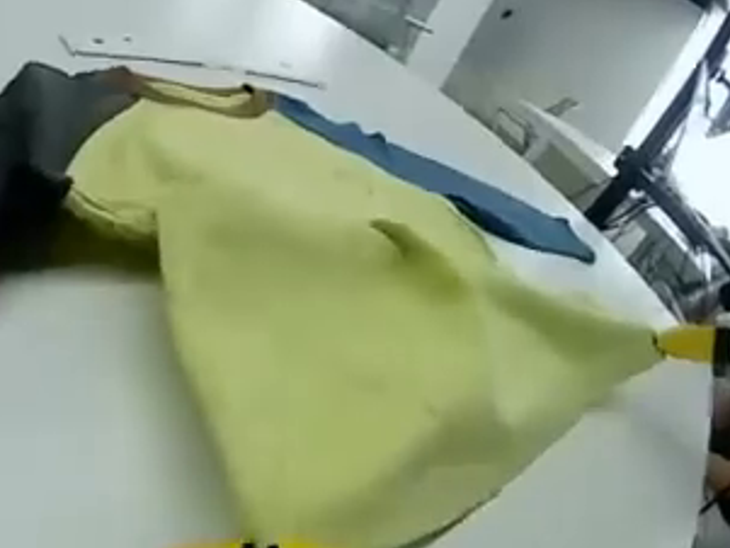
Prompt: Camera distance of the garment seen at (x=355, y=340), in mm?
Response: Close to 184 millimeters.

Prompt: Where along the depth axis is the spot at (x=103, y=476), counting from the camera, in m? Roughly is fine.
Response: Its depth is about 0.13 meters.

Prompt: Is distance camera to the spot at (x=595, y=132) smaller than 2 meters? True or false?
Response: False.

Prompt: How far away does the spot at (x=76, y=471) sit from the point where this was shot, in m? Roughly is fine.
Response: 0.13 meters.

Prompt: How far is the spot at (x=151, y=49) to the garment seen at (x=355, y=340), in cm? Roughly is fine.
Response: Roughly 38 centimeters in a straight line.

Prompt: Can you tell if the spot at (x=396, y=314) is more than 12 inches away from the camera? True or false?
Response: False.

